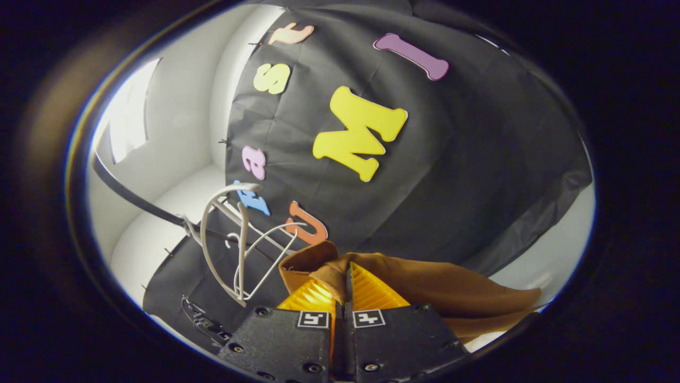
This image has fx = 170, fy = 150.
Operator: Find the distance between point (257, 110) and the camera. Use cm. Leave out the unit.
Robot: 75.2
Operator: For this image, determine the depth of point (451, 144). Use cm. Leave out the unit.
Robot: 48.2
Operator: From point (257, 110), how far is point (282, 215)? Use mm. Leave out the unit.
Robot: 726
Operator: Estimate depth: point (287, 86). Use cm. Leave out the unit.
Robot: 61.9
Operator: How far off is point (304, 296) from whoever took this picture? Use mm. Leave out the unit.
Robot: 94
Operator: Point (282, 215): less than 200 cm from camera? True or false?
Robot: True.
